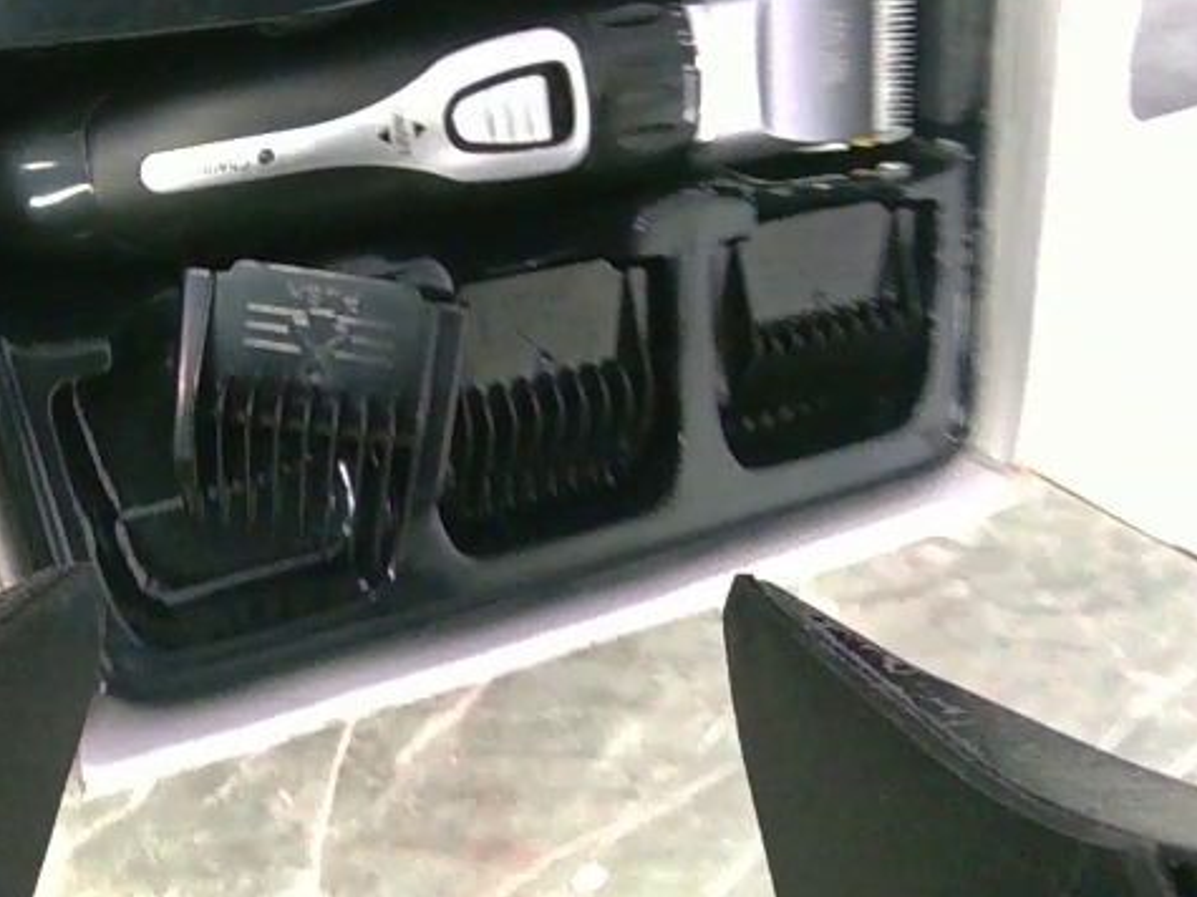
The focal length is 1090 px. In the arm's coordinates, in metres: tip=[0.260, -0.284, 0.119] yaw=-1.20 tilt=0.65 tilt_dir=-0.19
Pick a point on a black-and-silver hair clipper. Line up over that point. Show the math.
Black-and-silver hair clipper: pixel (742, 64)
Spot straight below the gripper: (314, 469)
Gap right in the image ≈ 0.081 m
Gap up in the image ≈ 0.068 m
Image right, in the arm's axes = (cos(yaw), sin(yaw)) = (cos(-1.20), sin(-1.20)) = (0.362, -0.932)
Image up, in the arm's axes = (-sin(yaw), cos(yaw)) = (0.932, 0.362)
Move = gap right · image right + gap up · image up = 0.081 · (0.362, -0.932) + 0.068 · (0.932, 0.362) = (0.093, -0.051) m
Target = tip + move = (0.260, -0.284) + (0.093, -0.051) = (0.353, -0.335) m
Length of the move = √(0.093² + (-0.051)²) = 0.106 m
Lined up already (within 0.02 m)? 0.106 ≥ 0.02, so no
